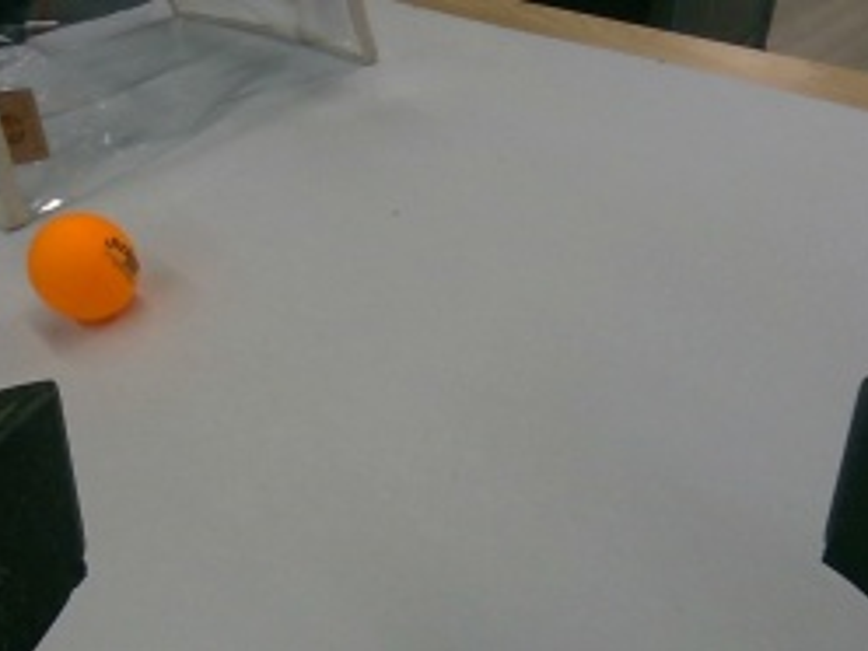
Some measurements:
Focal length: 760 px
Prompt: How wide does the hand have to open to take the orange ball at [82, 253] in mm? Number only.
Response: 38

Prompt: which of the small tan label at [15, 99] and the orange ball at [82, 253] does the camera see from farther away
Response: small tan label

